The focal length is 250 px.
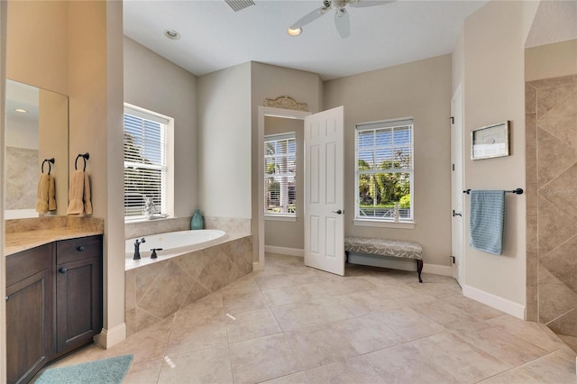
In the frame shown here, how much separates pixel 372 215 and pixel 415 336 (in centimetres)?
211

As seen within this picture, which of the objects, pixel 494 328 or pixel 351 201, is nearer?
pixel 494 328

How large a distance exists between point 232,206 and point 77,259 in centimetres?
209

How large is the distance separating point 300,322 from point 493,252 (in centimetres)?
196

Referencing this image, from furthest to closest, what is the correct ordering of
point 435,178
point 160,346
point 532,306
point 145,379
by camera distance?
point 435,178 → point 532,306 → point 160,346 → point 145,379

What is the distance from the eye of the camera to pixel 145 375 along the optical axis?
1541 mm

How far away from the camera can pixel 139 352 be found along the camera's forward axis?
1.77 meters

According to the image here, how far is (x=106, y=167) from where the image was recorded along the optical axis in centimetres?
188

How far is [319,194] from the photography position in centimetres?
361

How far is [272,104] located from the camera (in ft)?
12.0

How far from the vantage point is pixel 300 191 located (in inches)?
174

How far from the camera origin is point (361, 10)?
2.53m

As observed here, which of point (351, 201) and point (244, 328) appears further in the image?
point (351, 201)

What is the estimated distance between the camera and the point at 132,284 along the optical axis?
2.01 meters

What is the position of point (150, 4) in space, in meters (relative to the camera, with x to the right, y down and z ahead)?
(-1.37, -1.86, 2.44)

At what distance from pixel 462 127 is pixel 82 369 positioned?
3996 millimetres

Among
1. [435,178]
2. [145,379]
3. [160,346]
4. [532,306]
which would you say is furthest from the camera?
[435,178]

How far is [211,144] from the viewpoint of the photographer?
153 inches

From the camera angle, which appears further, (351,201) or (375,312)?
(351,201)

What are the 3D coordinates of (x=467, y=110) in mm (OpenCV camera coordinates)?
(1964, -896, 2705)

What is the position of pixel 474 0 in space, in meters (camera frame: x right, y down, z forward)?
(1.83, -1.88, 2.42)

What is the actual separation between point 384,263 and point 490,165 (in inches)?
75.2

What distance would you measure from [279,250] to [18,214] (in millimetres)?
3392
